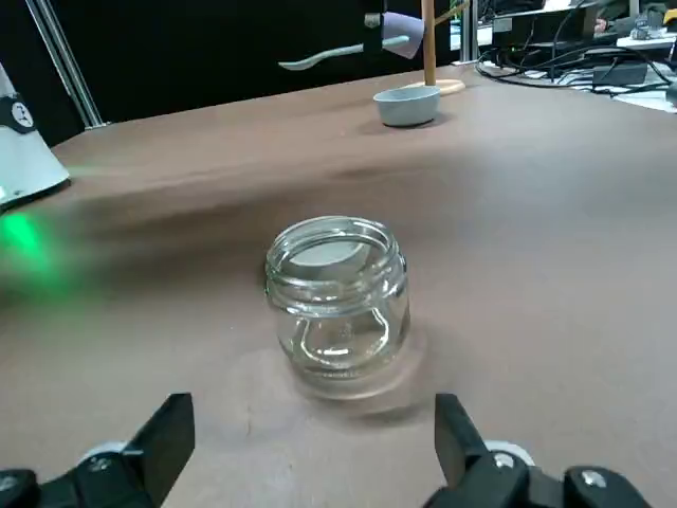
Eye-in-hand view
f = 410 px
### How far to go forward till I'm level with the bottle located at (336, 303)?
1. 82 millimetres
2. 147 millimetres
1.

